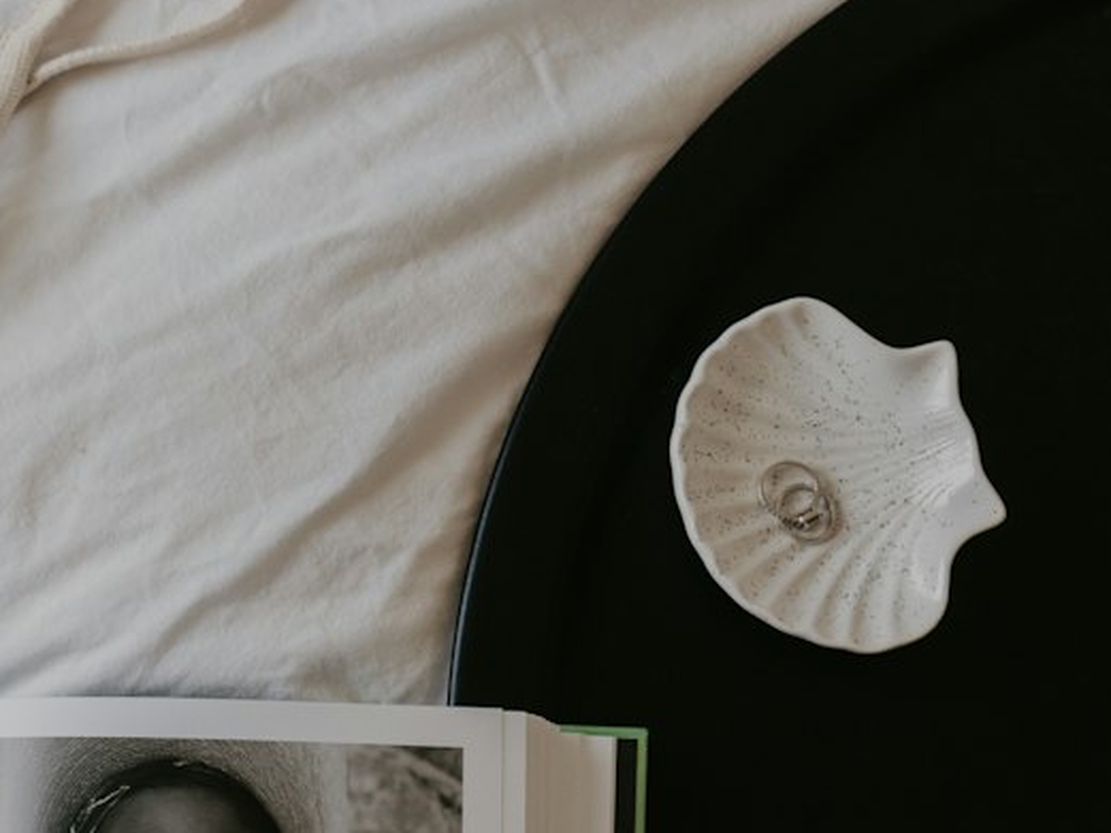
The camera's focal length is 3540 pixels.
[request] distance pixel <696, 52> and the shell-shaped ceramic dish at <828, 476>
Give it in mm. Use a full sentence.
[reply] Pixel <696, 52> and the shell-shaped ceramic dish at <828, 476> are 153 millimeters apart.
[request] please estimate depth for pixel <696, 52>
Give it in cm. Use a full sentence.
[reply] The distance between the lens and pixel <696, 52> is 120.4 centimeters.
